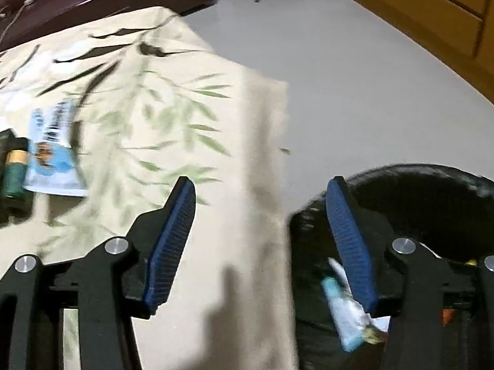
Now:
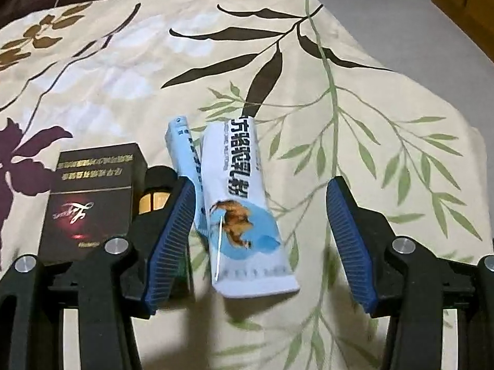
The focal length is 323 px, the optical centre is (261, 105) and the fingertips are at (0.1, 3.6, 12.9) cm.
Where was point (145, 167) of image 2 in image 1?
[14, 140]
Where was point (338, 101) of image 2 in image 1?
[142, 80]
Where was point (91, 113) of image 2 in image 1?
out of view
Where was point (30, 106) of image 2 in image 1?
out of view
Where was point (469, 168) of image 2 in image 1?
[233, 105]
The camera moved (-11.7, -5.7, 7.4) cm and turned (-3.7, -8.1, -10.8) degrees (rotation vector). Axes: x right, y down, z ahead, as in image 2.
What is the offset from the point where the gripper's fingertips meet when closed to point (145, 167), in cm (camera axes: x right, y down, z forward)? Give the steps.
Same point in image 1: (14, 140)
Lens distortion: noticeable, but triangulation still works here
With the camera's turn undone = (14, 140) rotated by (3.7, 8.1, 10.8) degrees = (80, 78)
Shift in y = 78 - 167 = -89 px
Pixels from centre = 78 - 105 = -27 px
Depth = (focal length · move down - pixels from centre · move ahead) / shift = (323 · (-5.7) - (-27) · 7.4) / (-89) = (-1841.1 - (-199.8)) / (-89) = -1641.3 / (-89) = 18.4 cm
Right of the camera ≈ -7.0 cm
Down from the camera ≈ 3.7 cm
From the fingertips = (right, down, depth) - fingertips = (-7.0, 3.7, 18.4) - (0.1, 3.6, 12.9) = (-7.1, 0.1, 5.5) cm
Would the fingertips close on that exact spot? no
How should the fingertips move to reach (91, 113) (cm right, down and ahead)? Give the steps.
Same point in image 1: out of view, so can't triangulate
Estimated depth ≈ 22.7 cm
Right of the camera ≈ -13.3 cm
Down from the camera ≈ 0.6 cm
From the fingertips = (right, down, depth) - fingertips = (-13.3, 0.6, 22.7) - (0.1, 3.6, 12.9) = (-13.4, -3.0, 9.8) cm
Would the fingertips close on that exact spot? no
